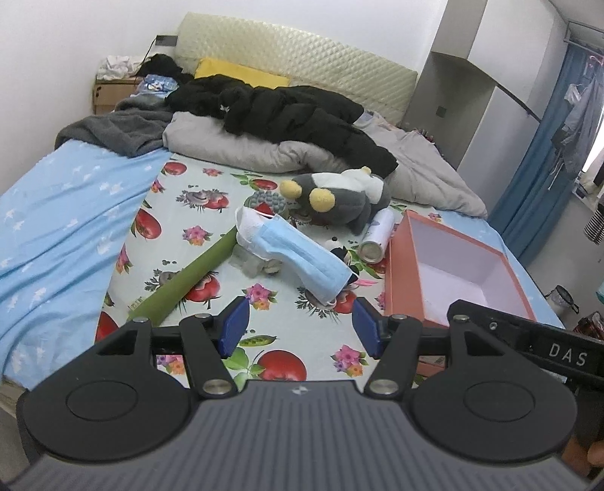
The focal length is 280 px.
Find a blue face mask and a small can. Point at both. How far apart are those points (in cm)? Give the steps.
Blue face mask: pixel (324, 275), depth: about 48.1 cm
Small can: pixel (372, 249), depth: about 60.6 cm
Offset across the image: about 12.2 cm
Depth offset = 60.6 - 48.1 = 12.5 cm
Straight-line distance = sqrt(offset across the image^2 + depth offset^2) = sqrt(12.2^2 + 12.5^2) = 17.5 cm
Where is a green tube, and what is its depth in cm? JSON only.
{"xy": [156, 307], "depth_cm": 35.0}
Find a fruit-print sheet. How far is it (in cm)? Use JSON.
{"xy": [294, 338], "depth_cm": 41.3}
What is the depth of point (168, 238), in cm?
49.8
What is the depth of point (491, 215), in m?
2.311
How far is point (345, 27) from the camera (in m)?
1.665
